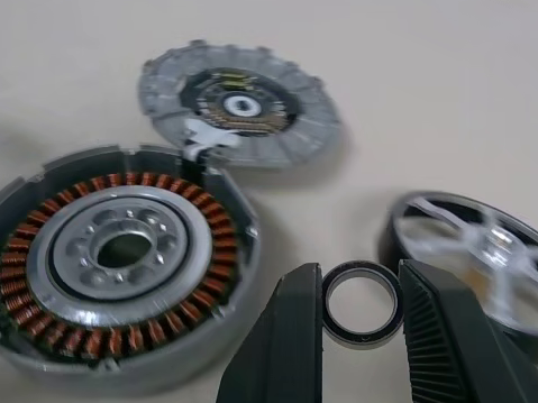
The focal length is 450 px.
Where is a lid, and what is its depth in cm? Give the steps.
Pixel: (245, 103)
Endpoints: (138, 93), (337, 118)
Apparent size = √((337 - 138)² + (118 - 93)²) = 201 px
Real size ≈ 8.8 cm
Depth = focal length × real size / apparent size = 450 × 8.8 / 201 = 19.7 cm
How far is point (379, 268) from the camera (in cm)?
12.3
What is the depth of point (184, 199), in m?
0.165
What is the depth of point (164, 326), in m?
0.136
